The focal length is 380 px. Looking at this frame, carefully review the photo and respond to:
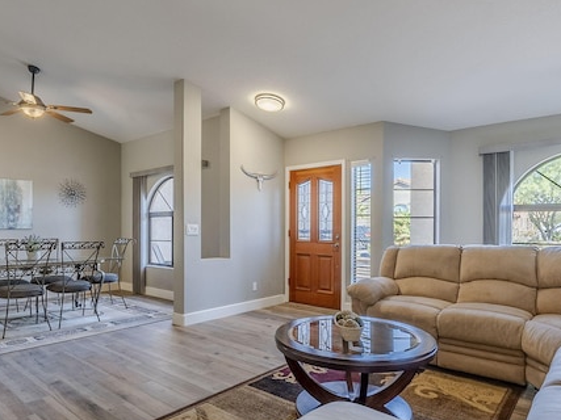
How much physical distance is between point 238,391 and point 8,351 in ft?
7.82

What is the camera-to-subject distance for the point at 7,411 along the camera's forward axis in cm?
225

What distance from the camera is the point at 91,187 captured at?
6640 millimetres

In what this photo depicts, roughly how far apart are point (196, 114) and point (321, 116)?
1590 mm

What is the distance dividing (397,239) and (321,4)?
3.06 m

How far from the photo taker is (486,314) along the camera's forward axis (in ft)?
9.13

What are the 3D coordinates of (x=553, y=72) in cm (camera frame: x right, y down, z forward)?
(255, -127, 364)

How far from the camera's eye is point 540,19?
293 centimetres

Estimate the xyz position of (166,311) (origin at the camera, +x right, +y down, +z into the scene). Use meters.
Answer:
(-1.57, 1.40, 5.07)

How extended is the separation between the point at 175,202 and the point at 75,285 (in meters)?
1.60

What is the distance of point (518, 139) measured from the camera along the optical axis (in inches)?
185

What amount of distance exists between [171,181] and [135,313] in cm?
242

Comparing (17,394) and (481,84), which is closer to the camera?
(17,394)

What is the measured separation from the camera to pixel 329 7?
3.05 metres

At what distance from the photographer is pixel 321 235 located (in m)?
5.42

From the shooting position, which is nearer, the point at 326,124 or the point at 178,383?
the point at 178,383

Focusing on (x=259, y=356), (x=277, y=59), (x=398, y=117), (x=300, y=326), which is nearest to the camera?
(x=300, y=326)

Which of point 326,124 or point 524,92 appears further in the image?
point 326,124

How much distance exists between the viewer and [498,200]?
187 inches

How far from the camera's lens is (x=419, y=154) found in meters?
5.08

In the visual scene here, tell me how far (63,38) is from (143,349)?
10.6 feet

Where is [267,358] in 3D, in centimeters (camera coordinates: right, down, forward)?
(-12, 130, 320)

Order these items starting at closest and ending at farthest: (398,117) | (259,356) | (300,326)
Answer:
(300,326) → (259,356) → (398,117)
